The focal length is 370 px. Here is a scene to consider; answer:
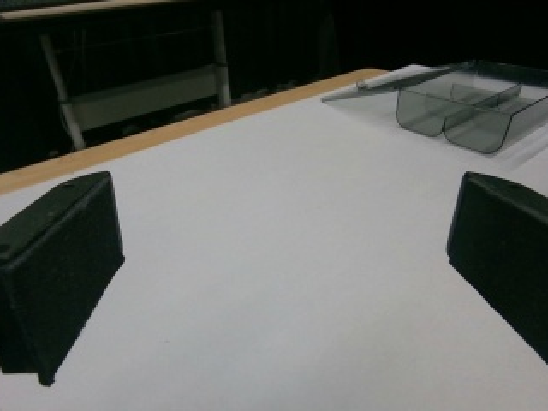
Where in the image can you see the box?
[487,107]

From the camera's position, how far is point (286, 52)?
2.493m

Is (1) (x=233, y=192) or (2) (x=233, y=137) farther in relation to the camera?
(2) (x=233, y=137)

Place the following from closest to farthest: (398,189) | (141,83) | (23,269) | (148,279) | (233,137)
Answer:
(23,269)
(148,279)
(398,189)
(233,137)
(141,83)

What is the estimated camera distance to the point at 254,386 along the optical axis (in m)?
0.184

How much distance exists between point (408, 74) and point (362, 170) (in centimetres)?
38.9

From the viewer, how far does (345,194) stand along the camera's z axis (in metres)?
0.331

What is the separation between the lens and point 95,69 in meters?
1.921

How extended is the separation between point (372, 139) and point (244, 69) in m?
2.177

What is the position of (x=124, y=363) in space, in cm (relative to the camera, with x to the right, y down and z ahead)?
(-8.1, 8.5, 19.6)

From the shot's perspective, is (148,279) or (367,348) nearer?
(367,348)

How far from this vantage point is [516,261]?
0.260ft

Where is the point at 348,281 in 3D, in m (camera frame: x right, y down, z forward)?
(0.048, 0.049, 0.242)

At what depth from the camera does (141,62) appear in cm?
202.6

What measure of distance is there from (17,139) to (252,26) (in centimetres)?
148.4

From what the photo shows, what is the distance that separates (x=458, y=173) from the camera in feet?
1.164

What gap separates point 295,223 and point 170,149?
20.3 cm

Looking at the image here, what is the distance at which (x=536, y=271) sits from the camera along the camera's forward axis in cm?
7.4
